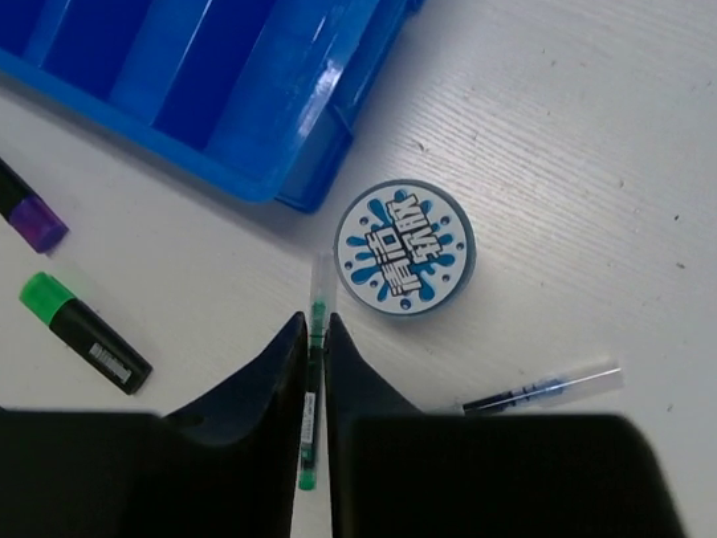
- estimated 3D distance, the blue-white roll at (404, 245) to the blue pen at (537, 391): 12.0 cm
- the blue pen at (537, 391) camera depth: 28.5 cm
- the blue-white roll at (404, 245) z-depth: 23.4 cm
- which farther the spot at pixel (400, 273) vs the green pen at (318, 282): The green pen at (318, 282)
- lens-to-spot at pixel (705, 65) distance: 27.3 cm
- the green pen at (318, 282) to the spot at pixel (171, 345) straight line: 10.8 cm
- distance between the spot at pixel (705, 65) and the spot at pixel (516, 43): 9.6 cm
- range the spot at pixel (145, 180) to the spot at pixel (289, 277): 12.1 cm
